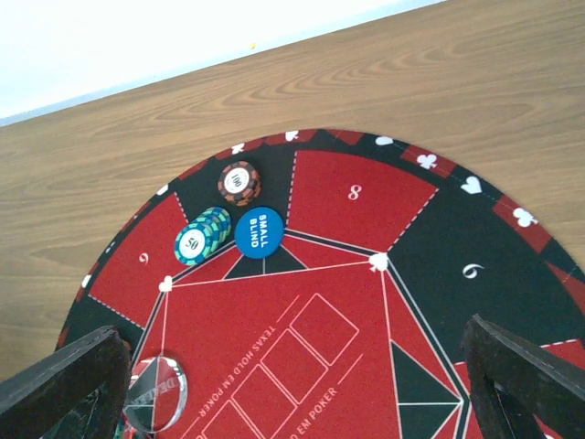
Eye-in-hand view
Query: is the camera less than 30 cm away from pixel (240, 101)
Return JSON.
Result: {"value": false}
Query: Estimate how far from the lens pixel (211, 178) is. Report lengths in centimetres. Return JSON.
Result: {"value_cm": 37.1}
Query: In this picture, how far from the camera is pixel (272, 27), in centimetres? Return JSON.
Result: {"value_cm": 41.1}
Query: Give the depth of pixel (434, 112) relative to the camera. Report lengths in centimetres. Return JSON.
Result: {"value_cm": 31.2}
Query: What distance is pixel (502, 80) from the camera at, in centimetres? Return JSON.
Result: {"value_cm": 30.0}
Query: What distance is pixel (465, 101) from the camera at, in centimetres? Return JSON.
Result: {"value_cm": 30.5}
